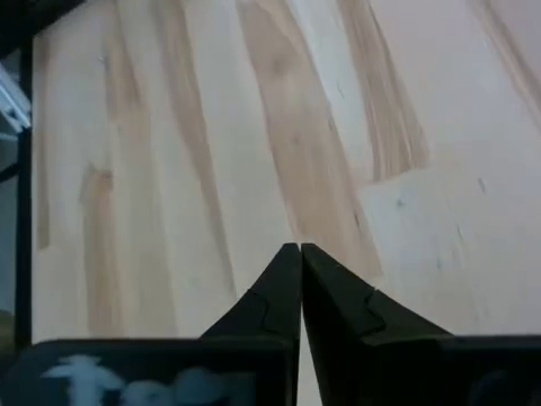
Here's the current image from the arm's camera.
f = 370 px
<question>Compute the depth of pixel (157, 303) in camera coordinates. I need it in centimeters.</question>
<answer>24.5 centimeters</answer>
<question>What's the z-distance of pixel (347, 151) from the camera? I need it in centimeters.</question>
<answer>21.4 centimeters</answer>
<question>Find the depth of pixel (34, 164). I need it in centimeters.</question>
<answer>33.8 centimeters</answer>
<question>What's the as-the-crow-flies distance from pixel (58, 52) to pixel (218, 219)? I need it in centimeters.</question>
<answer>27.0 centimeters</answer>
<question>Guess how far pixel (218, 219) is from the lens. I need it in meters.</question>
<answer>0.240 meters</answer>
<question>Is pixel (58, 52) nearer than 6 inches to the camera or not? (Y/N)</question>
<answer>N</answer>
